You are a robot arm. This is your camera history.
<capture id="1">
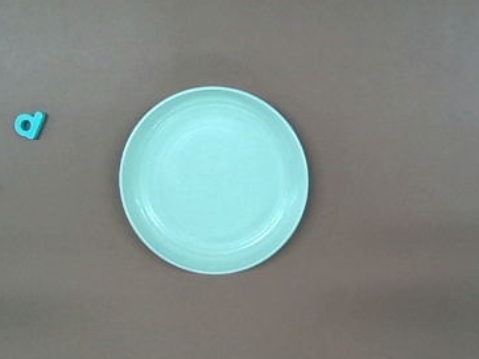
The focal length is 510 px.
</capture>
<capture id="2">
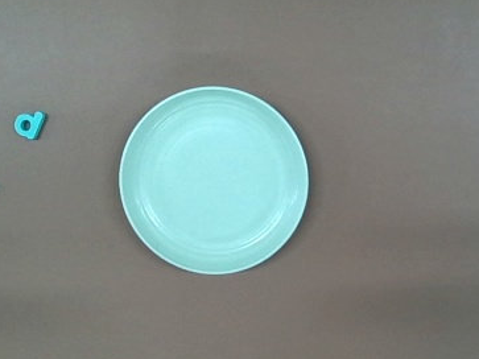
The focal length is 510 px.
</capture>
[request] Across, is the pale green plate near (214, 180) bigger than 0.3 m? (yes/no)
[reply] No
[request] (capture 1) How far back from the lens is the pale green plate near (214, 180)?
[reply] 0.559 m
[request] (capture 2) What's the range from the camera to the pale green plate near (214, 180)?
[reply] 0.559 m
